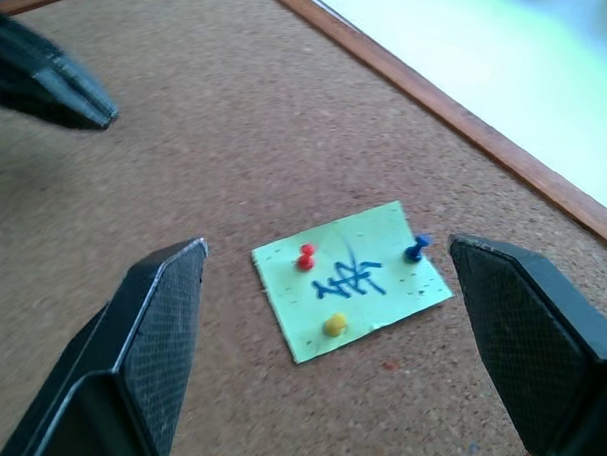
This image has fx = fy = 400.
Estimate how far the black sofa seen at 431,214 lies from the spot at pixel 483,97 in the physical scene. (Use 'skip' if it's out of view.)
skip
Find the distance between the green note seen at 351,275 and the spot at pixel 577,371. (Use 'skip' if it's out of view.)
0.117 m.
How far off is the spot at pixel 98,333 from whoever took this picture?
0.062 m.
